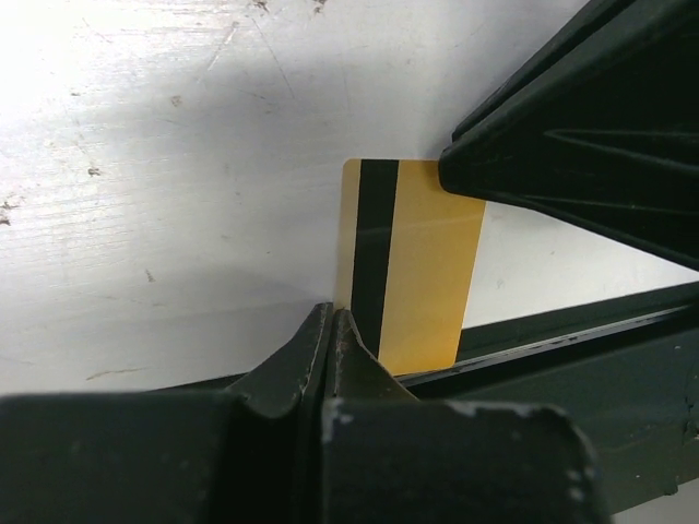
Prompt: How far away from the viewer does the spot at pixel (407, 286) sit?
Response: 15.7 cm

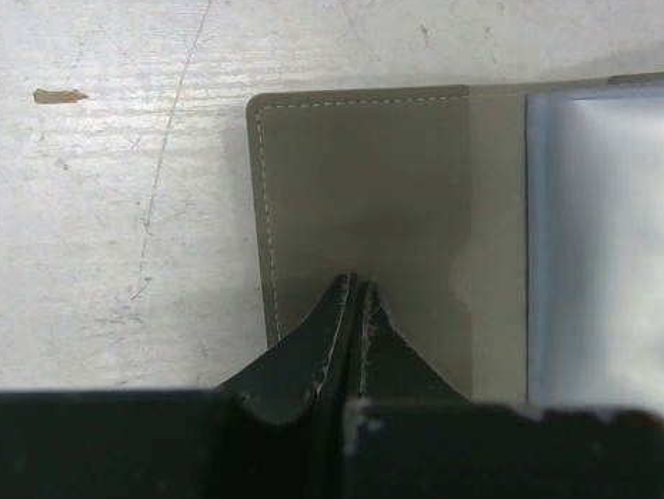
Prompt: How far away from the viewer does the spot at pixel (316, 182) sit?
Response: 15.2 cm

